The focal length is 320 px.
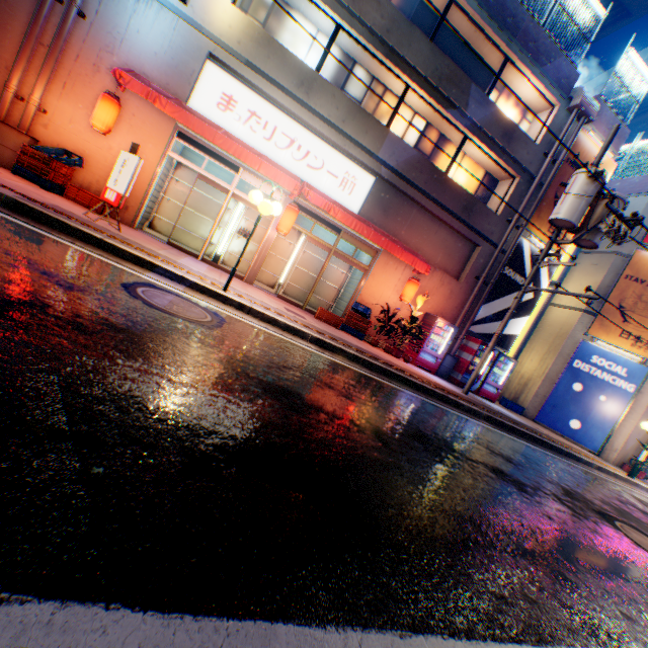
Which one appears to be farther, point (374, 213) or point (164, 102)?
point (374, 213)

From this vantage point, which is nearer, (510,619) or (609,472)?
(510,619)

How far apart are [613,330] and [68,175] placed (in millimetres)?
20930

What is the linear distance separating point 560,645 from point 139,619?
7.26 ft

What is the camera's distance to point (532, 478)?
5.25m

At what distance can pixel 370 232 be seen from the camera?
10523mm

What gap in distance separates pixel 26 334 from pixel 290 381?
7.93 feet

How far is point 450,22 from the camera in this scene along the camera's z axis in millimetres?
11445

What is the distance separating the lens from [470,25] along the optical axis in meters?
11.2

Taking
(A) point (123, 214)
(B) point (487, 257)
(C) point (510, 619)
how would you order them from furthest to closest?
(B) point (487, 257) → (A) point (123, 214) → (C) point (510, 619)

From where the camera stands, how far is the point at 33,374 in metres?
1.78

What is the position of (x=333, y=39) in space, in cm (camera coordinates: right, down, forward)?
(30, -875, 998)

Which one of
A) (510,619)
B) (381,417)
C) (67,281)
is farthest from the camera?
(381,417)

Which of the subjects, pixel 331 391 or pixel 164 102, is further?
pixel 164 102

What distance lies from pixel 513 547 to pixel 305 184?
32.0 feet

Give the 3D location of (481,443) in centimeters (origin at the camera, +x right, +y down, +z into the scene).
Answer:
(285, 217, 586)

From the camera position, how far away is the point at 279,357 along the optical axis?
4668 millimetres

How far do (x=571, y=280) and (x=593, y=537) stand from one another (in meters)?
16.2

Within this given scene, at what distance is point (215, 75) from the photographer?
9391 mm

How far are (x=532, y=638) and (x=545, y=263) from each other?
11430 millimetres

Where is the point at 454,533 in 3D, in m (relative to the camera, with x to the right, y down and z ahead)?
(0.96, 1.54, 2.38)

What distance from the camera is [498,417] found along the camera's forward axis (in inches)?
375

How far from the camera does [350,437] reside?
10.3 feet
